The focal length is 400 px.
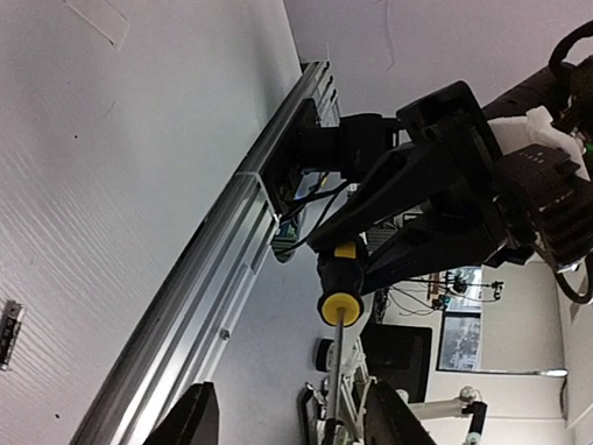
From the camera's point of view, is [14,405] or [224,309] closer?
[14,405]

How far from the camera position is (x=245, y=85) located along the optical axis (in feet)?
1.47

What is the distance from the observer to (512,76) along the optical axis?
0.56 m

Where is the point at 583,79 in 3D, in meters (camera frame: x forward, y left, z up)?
(0.163, -0.153, 0.073)

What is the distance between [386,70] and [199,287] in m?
0.47

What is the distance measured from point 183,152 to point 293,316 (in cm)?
32.0

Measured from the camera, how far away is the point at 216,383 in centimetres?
39.2

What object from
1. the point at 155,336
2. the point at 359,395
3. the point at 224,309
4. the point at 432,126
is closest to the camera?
the point at 432,126

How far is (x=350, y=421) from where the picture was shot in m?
0.89

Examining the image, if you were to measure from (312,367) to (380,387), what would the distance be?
0.62 meters

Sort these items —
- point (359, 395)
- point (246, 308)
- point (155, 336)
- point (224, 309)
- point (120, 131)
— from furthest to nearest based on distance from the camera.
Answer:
point (359, 395) → point (246, 308) → point (224, 309) → point (155, 336) → point (120, 131)

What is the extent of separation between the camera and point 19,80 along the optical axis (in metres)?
0.19

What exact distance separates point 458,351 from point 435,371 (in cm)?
44.4

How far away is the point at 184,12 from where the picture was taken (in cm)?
33.2

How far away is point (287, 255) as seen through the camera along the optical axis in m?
0.55

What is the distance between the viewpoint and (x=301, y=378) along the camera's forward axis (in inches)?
24.55

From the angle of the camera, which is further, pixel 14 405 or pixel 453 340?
pixel 453 340

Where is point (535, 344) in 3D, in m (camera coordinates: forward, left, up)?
(4.720, -3.341, -1.750)

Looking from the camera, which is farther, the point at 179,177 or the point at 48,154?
the point at 179,177

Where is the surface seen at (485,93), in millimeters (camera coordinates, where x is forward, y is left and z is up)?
(602, -324, 216)

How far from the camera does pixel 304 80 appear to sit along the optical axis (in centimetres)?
60.2

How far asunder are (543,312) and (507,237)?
6107 mm

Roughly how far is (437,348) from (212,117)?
18.698 ft
